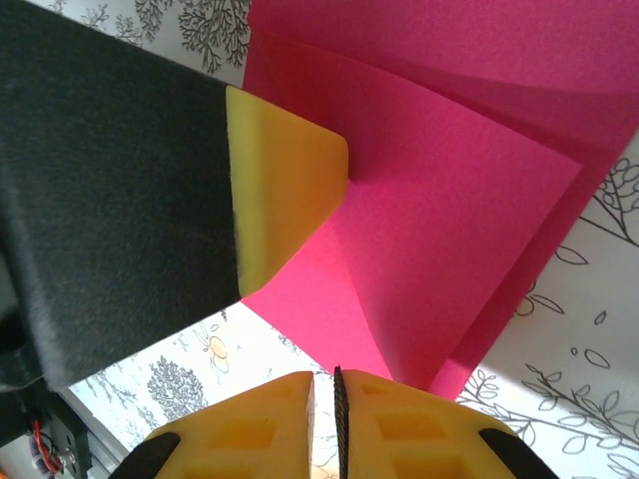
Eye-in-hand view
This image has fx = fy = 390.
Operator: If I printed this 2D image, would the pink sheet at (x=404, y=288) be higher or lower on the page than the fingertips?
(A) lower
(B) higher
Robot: (B)
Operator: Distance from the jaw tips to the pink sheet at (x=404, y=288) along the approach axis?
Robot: 16 millimetres
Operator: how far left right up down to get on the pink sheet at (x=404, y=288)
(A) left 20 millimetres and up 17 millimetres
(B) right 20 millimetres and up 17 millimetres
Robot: (B)
